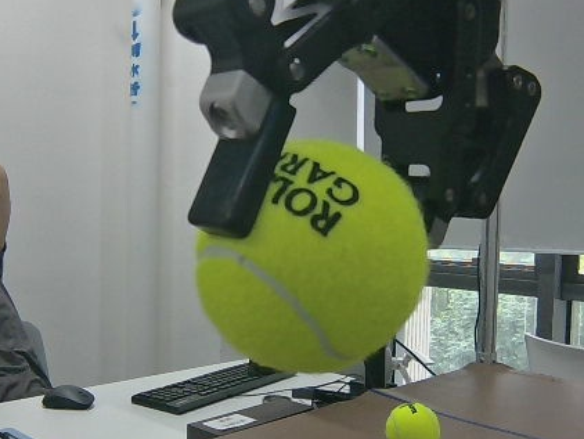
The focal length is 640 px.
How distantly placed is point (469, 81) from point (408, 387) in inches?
39.86

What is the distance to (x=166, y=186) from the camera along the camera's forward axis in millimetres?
2685

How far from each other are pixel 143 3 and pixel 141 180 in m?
0.709

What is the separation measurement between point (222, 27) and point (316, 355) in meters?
0.087

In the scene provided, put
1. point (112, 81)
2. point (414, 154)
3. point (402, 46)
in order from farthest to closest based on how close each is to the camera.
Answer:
point (112, 81), point (414, 154), point (402, 46)

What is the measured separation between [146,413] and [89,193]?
66.50 inches

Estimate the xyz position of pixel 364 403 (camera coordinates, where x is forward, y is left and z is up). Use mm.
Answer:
(1033, -118, -300)

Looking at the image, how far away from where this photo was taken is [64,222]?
8.866 ft

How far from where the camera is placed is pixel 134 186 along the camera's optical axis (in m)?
2.665

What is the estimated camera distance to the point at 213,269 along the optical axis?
0.570ft

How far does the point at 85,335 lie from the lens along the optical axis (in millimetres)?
2773

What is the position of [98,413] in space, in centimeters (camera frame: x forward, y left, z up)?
(126.7, 39.0, -39.1)

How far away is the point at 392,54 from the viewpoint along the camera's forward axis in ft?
0.644

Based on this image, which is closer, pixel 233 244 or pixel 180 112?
pixel 233 244

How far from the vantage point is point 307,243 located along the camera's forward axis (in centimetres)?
16.0

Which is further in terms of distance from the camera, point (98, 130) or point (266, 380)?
point (98, 130)

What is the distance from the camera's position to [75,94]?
2.726 metres

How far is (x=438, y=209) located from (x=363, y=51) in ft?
0.193

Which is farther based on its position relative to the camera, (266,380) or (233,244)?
(266,380)

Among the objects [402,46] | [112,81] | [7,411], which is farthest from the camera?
[112,81]

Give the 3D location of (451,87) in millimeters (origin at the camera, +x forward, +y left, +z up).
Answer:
(209, -51, 42)

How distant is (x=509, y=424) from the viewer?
3.120 feet

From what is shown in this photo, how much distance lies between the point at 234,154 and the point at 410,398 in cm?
98.5
